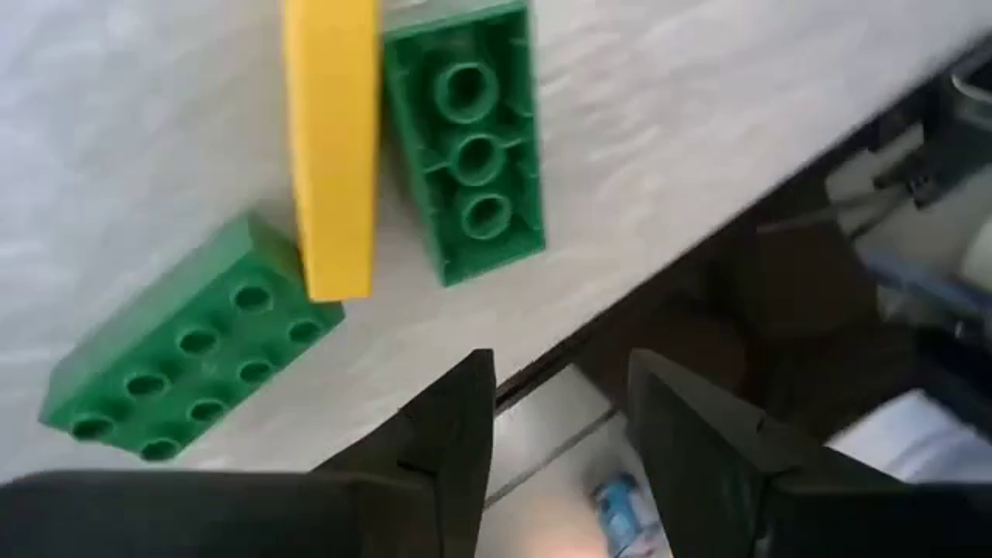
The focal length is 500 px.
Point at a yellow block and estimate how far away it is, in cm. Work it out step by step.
Position in the image: (332, 148)
Opposite edges: (290, 151), (378, 151)
Span in the image = 378 − 290 = 88 px
Real span ≈ 1.7 cm
Depth = focal length × real span ÷ span in the image = 500 × 1.7 ÷ 88 = 9.7 cm
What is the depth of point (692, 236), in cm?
21.1
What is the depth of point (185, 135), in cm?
10.9
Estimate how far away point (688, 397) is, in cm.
7.8
